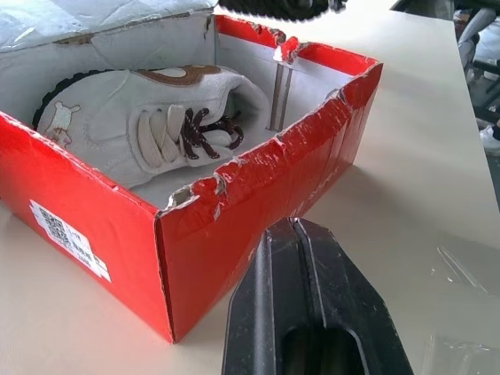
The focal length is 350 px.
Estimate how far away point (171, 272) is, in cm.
12.4
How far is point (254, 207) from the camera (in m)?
0.157
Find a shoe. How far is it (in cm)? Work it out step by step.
Position in the image: (136, 124)
Endpoints: (148, 70), (154, 176)
Span in pixels = sqrt((154 - 148)^2 + (176 - 70)^2) = 106 px
Actual span ≈ 6.6 cm
Depth = focal length * actual span / span in pixels = 350 * 6.6 / 106 = 21.8 cm
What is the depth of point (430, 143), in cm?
31.5
